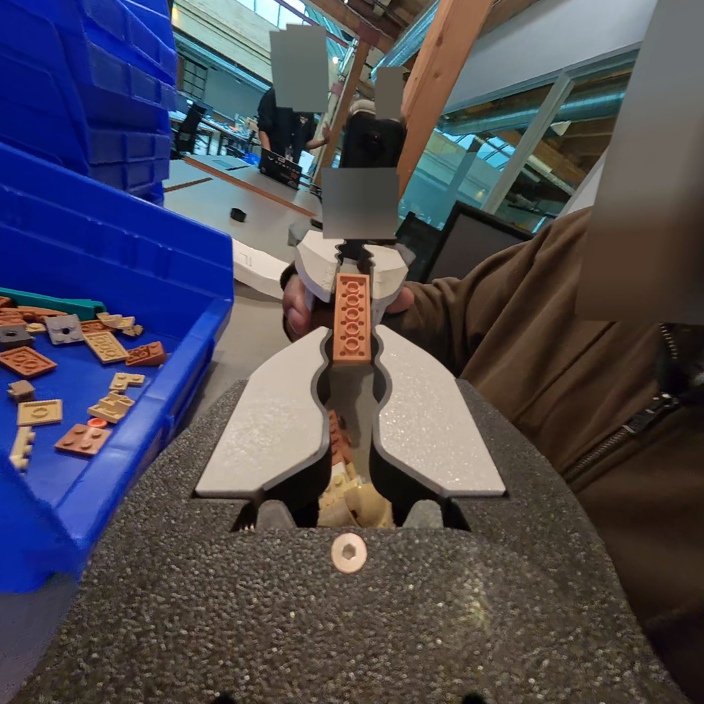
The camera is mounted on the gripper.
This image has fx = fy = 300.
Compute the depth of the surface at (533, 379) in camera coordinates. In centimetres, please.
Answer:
30.0 centimetres
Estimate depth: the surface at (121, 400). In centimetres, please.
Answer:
18.8 centimetres
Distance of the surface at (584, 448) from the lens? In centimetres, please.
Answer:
23.7 centimetres
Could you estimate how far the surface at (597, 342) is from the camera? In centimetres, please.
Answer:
25.7 centimetres
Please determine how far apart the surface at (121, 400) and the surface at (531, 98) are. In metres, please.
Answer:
4.644 metres
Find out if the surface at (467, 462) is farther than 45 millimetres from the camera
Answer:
yep
